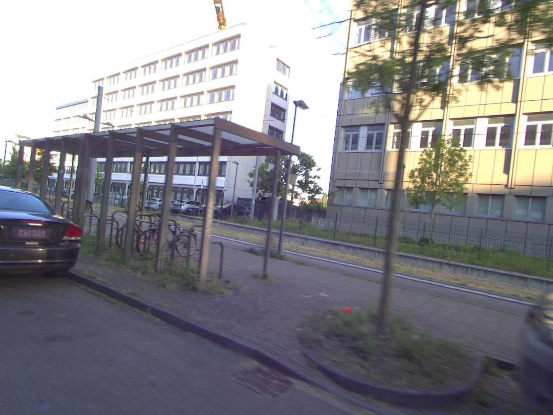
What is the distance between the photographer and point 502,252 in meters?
20.1

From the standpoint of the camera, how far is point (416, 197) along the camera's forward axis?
19.7 m

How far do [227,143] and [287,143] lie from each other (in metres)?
1.31

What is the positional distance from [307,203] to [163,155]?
26619mm

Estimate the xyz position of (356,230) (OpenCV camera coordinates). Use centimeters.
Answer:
(689, 192, 2970)

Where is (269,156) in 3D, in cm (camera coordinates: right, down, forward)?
(-18, -115, 806)

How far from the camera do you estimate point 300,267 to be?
29.6ft

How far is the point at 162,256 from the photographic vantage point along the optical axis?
6274 mm

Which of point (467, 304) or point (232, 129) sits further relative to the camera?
point (467, 304)

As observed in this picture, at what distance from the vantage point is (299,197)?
36212 mm

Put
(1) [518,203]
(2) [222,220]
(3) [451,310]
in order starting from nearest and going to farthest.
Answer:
1. (3) [451,310]
2. (1) [518,203]
3. (2) [222,220]

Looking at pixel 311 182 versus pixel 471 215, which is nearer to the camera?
pixel 471 215

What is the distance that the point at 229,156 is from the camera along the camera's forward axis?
8.68 metres

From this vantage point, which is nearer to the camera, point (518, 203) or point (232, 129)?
point (232, 129)

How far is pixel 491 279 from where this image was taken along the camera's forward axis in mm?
14110

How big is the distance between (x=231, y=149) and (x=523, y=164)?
76.7 feet

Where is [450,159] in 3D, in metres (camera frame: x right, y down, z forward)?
(9.48, -2.53, 19.05)

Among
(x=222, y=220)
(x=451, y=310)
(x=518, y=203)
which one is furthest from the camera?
(x=222, y=220)

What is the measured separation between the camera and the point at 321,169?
107 feet

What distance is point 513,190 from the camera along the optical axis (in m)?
23.3

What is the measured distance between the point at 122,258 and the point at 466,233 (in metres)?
24.2

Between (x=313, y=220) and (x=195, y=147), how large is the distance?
2156cm

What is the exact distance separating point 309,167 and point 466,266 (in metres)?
16.6
